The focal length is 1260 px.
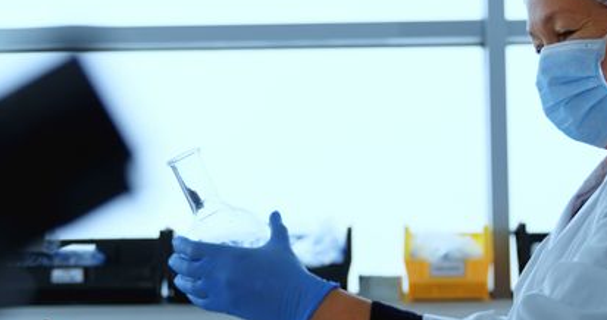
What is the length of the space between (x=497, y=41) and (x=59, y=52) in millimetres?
1111

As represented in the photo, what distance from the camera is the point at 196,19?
3256 mm

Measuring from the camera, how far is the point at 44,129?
3.24m

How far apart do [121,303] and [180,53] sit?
0.67m

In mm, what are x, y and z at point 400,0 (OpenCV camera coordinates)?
(249, -409, 3248)

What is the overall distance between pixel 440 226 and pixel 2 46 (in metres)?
1.21

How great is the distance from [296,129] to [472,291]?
24.2 inches

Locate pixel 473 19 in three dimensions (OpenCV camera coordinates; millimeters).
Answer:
(431, -355, 3196)

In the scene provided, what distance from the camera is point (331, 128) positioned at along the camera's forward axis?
3.22 meters

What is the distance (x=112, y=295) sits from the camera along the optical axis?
2998mm

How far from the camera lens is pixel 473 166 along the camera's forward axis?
322 centimetres

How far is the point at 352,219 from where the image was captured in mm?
3190

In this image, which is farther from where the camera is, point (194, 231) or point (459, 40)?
point (459, 40)

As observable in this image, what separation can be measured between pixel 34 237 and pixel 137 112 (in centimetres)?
41

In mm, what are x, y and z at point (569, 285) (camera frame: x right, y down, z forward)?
(290, 137, 1372)

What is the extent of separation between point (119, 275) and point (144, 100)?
0.48 metres

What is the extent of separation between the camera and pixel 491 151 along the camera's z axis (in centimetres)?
312

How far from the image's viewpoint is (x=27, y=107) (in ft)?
10.7

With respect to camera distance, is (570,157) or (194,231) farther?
(570,157)

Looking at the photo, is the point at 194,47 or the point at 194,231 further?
the point at 194,47

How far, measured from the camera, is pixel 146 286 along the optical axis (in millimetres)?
2994
